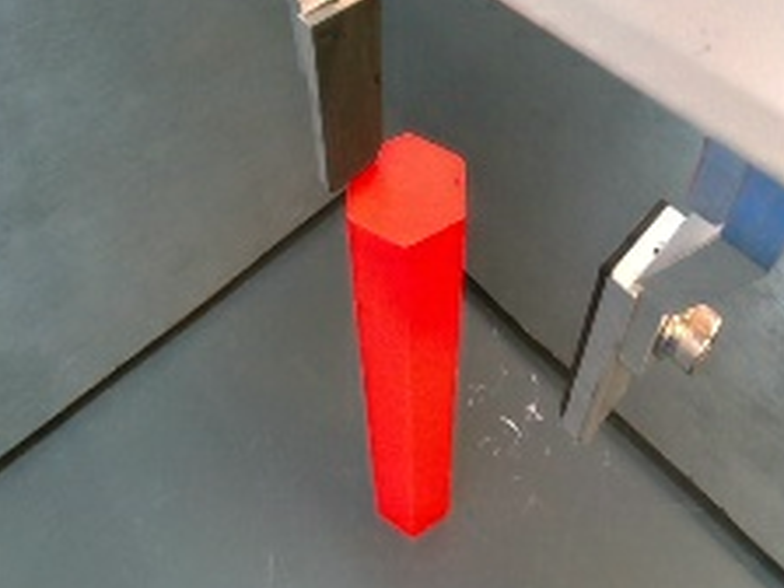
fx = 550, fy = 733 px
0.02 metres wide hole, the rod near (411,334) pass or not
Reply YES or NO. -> NO.
